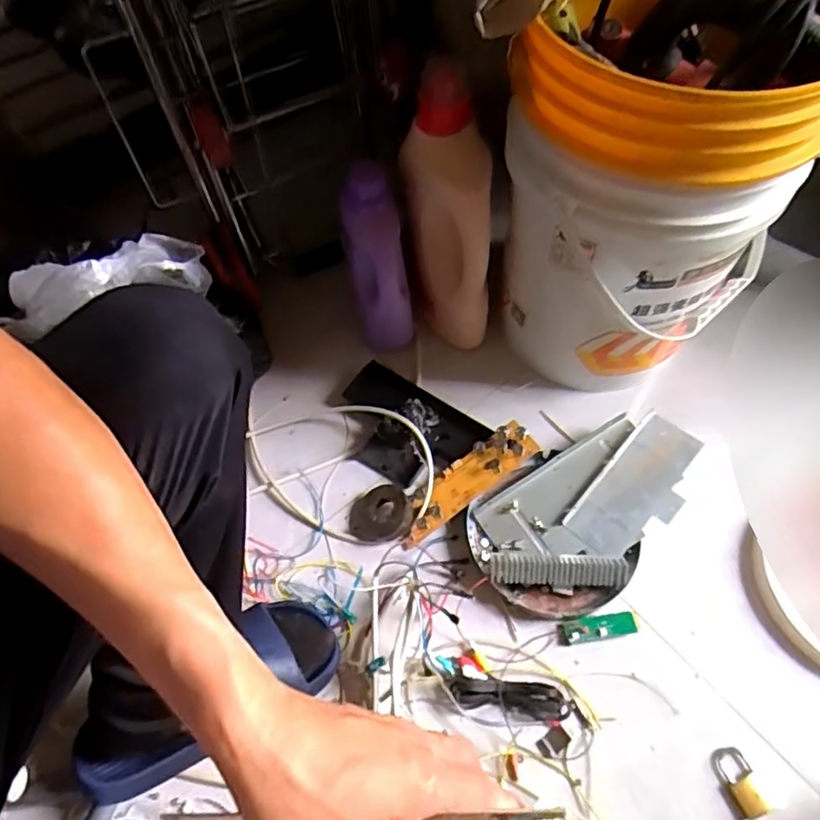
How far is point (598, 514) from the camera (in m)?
0.733
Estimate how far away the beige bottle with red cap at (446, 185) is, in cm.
79.5
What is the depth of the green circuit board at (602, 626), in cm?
69.7
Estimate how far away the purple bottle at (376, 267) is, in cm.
83.5
